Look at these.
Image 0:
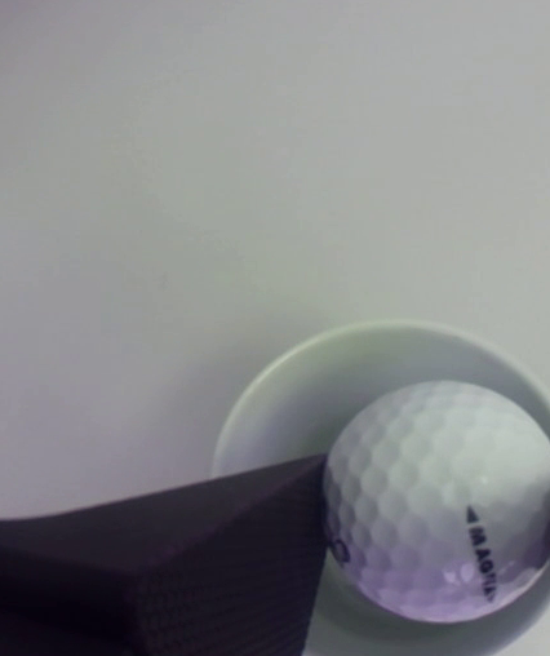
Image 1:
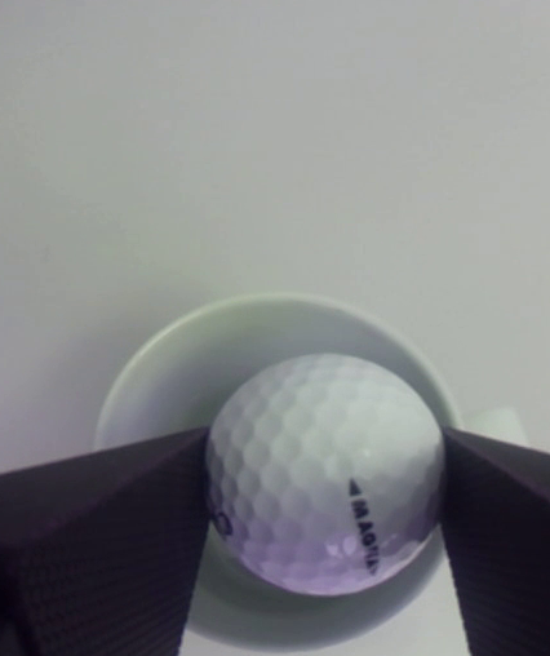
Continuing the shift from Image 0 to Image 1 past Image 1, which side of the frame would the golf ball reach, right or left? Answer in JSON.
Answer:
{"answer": "left"}
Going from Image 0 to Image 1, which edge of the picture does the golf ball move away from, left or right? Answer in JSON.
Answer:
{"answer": "right"}
